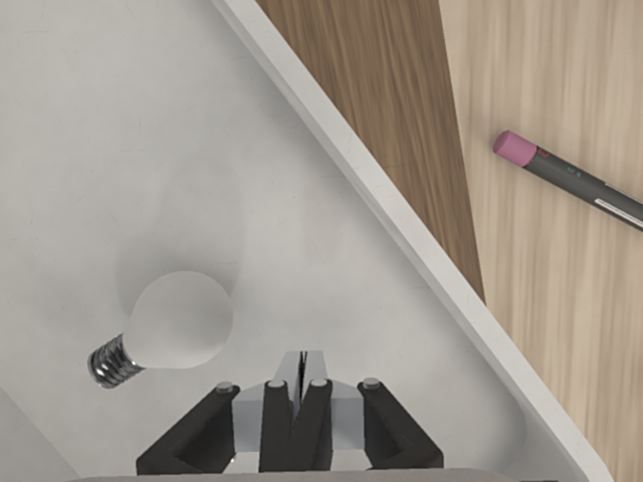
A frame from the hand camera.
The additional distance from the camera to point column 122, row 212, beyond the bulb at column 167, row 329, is 33 mm.
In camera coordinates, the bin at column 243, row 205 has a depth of 180 mm.
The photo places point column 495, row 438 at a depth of 190 mm.
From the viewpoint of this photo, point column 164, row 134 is 178 mm away.
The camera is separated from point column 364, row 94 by 178 mm.
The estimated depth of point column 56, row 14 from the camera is 173 mm.
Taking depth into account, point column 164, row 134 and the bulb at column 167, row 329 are 81 mm apart.
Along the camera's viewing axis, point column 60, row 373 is 189 mm out.
